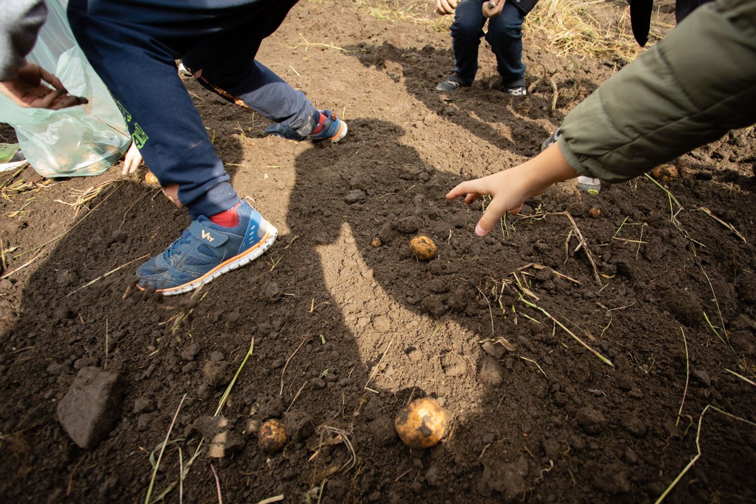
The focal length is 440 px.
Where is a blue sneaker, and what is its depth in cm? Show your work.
Position in the image: (208, 253)
Edges: (137, 285), (271, 224)
Size in pixels = sqrt((271 - 137)^2 + (285 - 224)^2) = 147 px
Real size ≈ 21.7 cm
Depth = focal length * real size / size in pixels = 440 * 21.7 / 147 = 65.0 cm
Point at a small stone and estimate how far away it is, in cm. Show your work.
Position in the image: (91, 406)
Edges: (77, 444), (103, 371)
Size in pixels = sqrt((103 - 77)^2 + (444 - 371)^2) = 77 px
Real size ≈ 9.1 cm
Depth = focal length * real size / size in pixels = 440 * 9.1 / 77 = 52.0 cm
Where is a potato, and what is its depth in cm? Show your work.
Position in the image: (421, 423)
Edges: (401, 440), (441, 407)
Size in pixels = sqrt((441 - 401)^2 + (440 - 407)^2) = 52 px
Real size ≈ 5.5 cm
Depth = focal length * real size / size in pixels = 440 * 5.5 / 52 = 46.5 cm
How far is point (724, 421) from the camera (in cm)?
48.4
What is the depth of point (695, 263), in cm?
66.4
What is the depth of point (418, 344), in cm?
57.5
